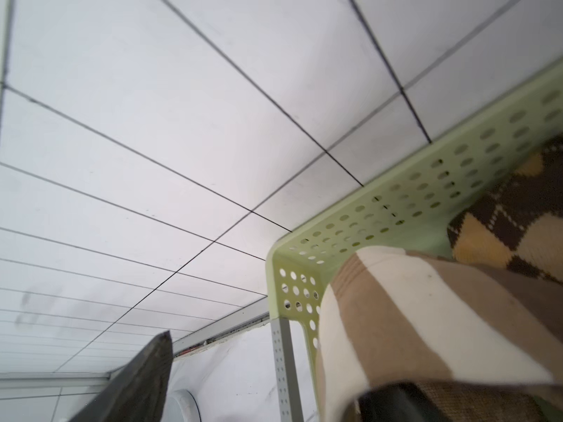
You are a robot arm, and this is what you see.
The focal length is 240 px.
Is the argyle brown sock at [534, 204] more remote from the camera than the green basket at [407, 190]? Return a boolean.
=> False
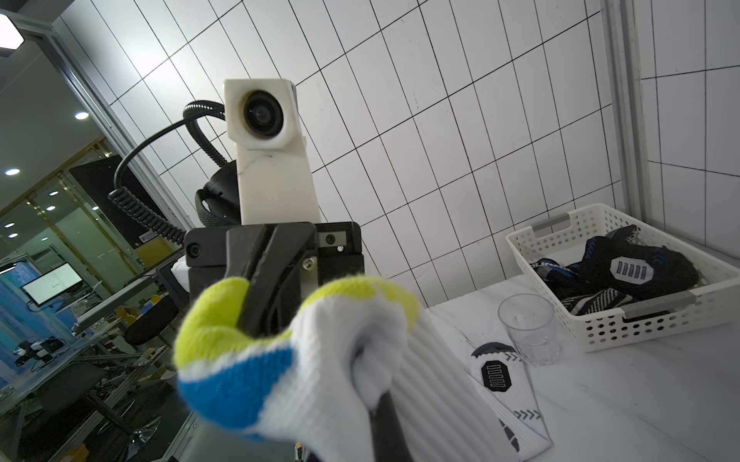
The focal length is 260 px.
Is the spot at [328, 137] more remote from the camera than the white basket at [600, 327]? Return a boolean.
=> True
